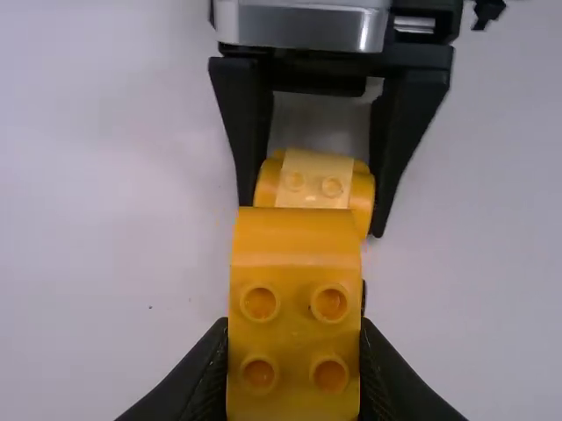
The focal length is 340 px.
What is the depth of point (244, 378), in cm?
8.1
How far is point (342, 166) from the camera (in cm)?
15.7
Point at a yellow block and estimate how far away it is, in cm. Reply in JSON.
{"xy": [295, 269], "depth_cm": 8.3}
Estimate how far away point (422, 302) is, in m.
0.17
